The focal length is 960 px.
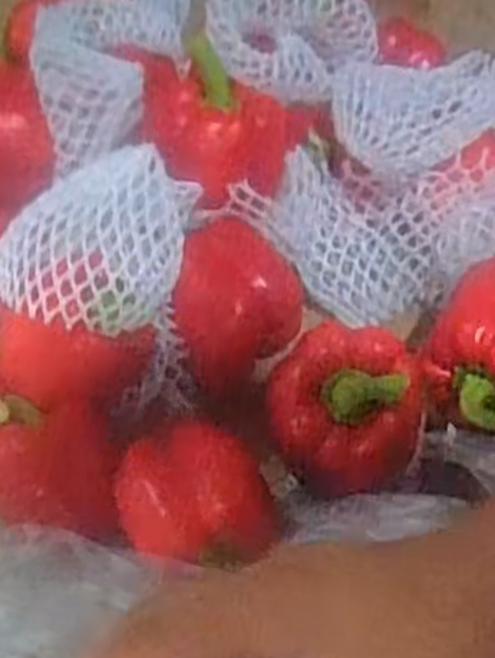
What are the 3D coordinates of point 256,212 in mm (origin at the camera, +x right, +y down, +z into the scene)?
(5, -71, 612)

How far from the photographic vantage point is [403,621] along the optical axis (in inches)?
11.18

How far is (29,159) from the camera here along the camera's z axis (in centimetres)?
59.2

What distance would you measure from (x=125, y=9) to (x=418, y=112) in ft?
0.662

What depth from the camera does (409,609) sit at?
0.937ft

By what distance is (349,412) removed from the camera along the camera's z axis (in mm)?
559

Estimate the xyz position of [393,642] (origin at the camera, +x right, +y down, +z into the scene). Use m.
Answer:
(0.044, 0.094, 0.281)

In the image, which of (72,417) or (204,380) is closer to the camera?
(72,417)

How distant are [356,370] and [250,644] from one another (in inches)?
12.00

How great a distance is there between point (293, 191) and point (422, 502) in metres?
0.213

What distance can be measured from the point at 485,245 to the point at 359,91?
0.411 feet

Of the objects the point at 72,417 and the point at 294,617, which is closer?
the point at 294,617

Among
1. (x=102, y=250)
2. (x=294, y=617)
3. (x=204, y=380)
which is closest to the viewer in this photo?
(x=294, y=617)

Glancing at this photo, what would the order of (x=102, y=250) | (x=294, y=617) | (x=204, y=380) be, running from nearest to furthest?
(x=294, y=617) < (x=102, y=250) < (x=204, y=380)

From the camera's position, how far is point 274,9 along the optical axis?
627mm

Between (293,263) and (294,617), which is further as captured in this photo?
(293,263)

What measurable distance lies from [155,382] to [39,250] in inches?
4.80

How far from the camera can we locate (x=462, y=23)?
2.826ft

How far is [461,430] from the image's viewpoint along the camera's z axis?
58.0cm

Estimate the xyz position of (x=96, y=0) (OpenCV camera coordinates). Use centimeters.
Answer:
(-9.7, -20.7, 64.1)

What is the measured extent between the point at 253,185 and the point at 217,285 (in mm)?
64

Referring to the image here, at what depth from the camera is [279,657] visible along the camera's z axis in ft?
0.920

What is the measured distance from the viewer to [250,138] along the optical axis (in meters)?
0.587
